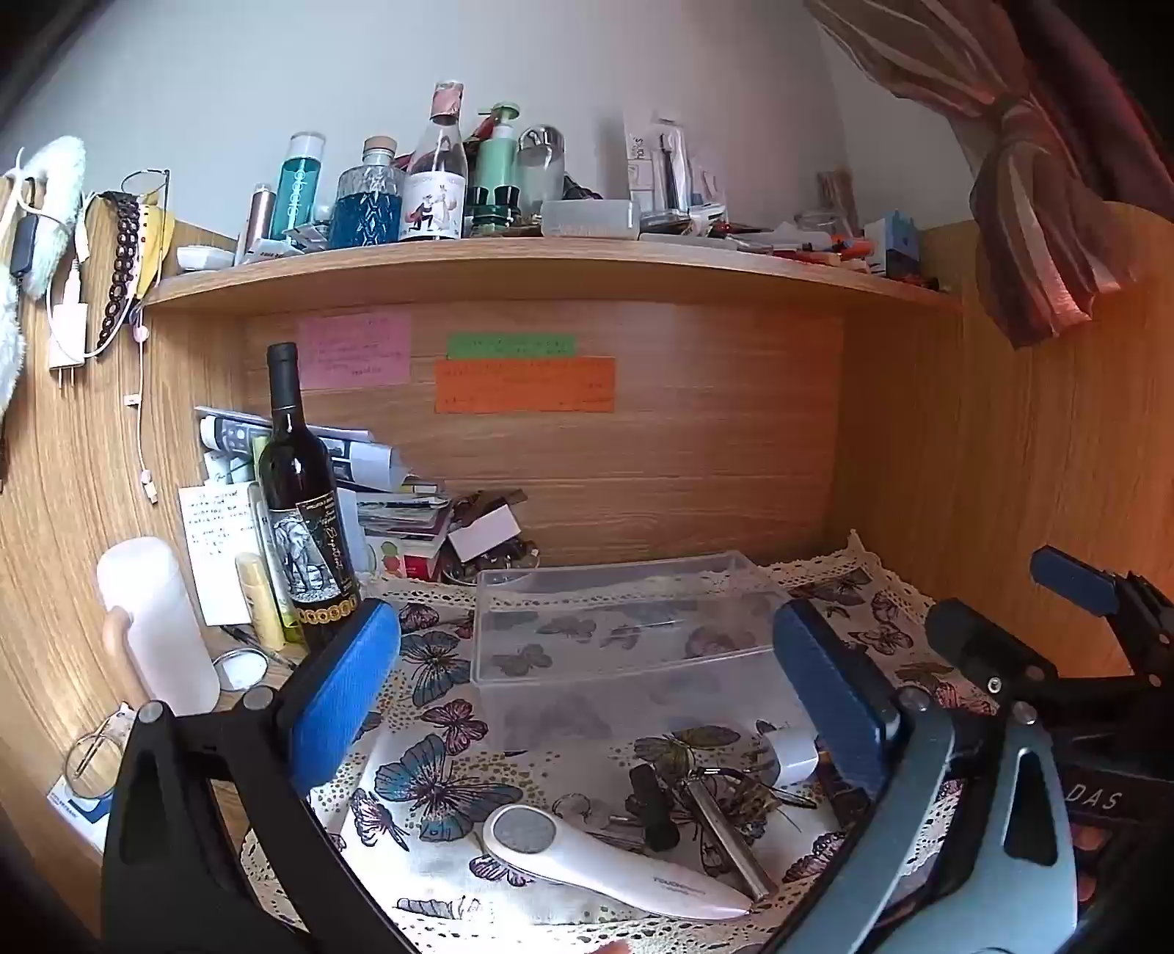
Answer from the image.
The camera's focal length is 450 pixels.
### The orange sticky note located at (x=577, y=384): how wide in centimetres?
5.7 cm, roughly.

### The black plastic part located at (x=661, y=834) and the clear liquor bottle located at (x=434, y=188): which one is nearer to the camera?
Going with the black plastic part.

